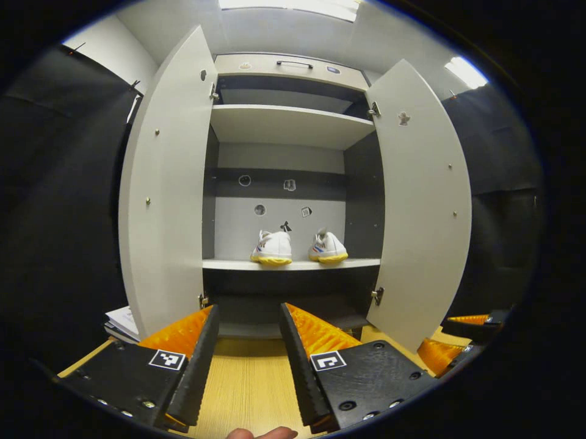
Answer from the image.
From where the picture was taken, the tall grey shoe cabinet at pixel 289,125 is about 0.501 metres away.
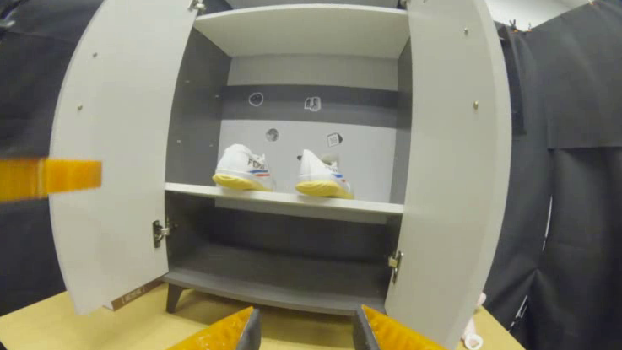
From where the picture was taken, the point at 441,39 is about 0.273 metres away.
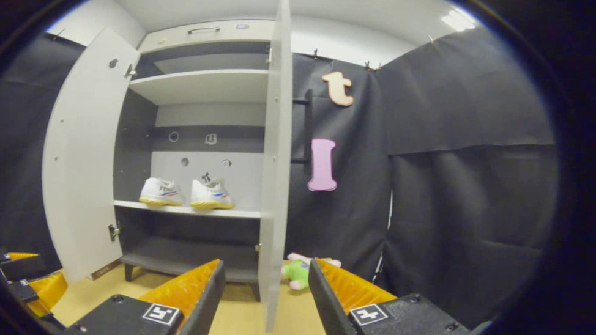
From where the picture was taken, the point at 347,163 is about 1.080 metres away.
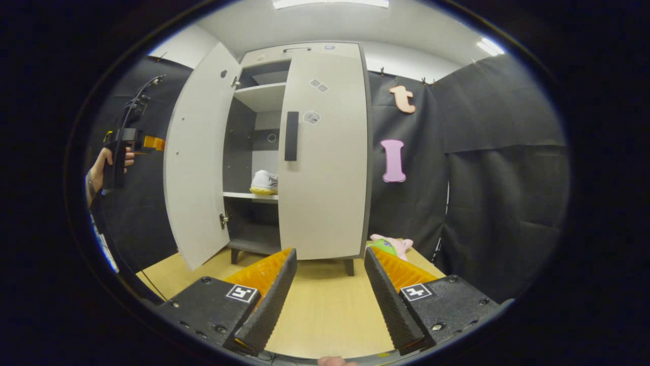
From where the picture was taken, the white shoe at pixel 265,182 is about 0.450 metres away.
